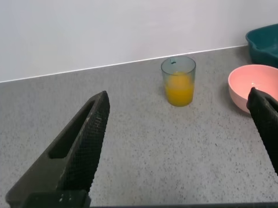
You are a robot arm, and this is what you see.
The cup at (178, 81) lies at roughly 43.6cm from the camera.
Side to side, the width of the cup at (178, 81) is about 7.4cm.
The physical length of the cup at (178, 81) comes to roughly 13.0cm.
